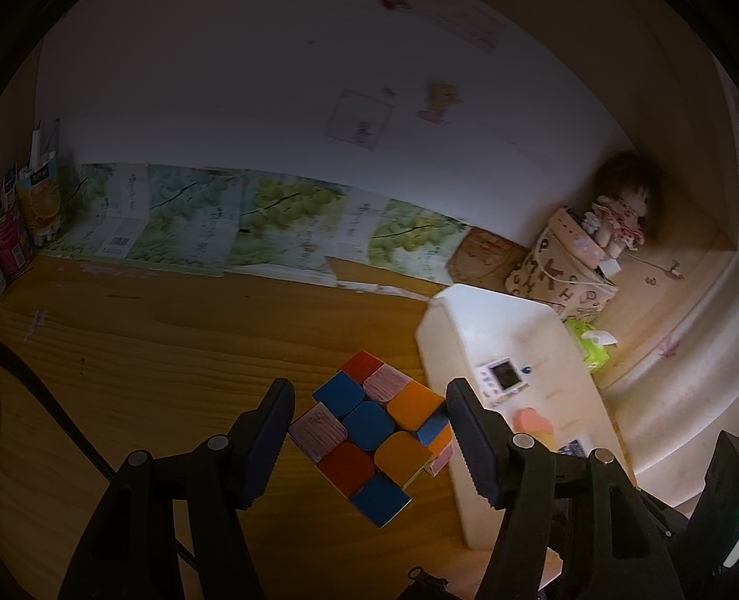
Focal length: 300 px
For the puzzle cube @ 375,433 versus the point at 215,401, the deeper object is the point at 215,401.
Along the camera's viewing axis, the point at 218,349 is 11 inches out.
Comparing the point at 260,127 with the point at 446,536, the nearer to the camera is the point at 446,536.
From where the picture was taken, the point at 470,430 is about 3 inches away.
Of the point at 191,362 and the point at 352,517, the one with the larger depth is the point at 191,362.
